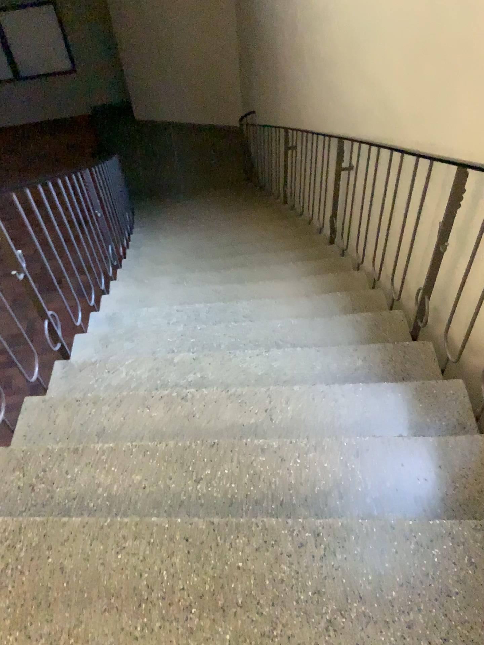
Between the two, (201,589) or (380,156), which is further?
(380,156)

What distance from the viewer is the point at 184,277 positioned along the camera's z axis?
356 cm

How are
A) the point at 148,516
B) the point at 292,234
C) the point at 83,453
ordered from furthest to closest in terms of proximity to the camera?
the point at 292,234 > the point at 83,453 > the point at 148,516

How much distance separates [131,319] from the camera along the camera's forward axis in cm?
283

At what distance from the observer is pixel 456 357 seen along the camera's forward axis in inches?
81.9

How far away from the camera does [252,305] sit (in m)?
2.98

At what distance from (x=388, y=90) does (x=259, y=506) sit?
2266 mm

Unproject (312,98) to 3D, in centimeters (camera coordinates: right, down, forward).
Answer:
(57, -172, 424)

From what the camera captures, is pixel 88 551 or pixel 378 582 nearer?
pixel 378 582

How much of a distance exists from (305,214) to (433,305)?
2730 mm

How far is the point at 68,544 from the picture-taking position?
1.32 m

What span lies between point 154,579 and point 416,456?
83cm

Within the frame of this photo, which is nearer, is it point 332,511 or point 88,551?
point 88,551

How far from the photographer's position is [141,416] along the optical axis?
1.96 meters

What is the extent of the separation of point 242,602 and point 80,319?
1.79m

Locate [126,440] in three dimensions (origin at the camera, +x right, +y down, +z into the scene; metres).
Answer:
(-0.39, 0.42, 1.81)

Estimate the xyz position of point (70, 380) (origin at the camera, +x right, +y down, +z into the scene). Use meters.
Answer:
(-0.70, 0.27, 2.22)

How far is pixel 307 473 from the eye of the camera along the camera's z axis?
5.19 feet

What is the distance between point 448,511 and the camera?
1479 mm

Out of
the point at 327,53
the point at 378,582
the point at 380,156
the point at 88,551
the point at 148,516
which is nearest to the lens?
the point at 378,582

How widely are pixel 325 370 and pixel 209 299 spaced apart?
3.56ft

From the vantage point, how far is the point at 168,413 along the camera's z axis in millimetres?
1962

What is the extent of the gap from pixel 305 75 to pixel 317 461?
3.62 m
